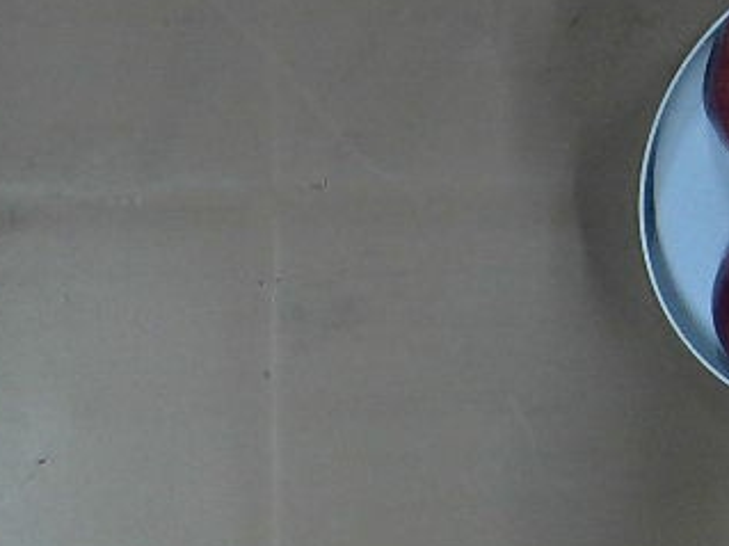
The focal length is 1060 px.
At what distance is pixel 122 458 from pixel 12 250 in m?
0.095

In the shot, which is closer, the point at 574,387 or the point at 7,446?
the point at 7,446

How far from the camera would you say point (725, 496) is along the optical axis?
1.520ft

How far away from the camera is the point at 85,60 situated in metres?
0.409

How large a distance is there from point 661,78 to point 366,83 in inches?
4.58

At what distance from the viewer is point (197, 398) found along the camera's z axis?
42.6cm

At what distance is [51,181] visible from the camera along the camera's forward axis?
410mm

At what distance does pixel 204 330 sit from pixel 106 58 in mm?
113

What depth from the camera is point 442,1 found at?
42.8cm

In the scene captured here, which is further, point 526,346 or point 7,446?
point 526,346

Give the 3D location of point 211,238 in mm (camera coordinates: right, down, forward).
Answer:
(-61, -14, 422)

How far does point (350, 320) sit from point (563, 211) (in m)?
0.095

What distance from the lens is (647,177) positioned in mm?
428

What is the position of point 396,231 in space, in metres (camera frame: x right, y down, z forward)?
(0.012, -0.016, 0.433)

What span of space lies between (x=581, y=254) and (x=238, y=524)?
0.178 m

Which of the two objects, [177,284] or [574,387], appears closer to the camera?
[177,284]

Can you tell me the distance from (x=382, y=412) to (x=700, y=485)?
0.454 ft

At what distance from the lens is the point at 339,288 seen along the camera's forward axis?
43.1 centimetres

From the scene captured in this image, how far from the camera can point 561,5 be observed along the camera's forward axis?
43.5cm

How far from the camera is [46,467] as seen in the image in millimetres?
419

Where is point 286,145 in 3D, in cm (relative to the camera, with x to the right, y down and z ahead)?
(-3.1, -5.0, 42.3)
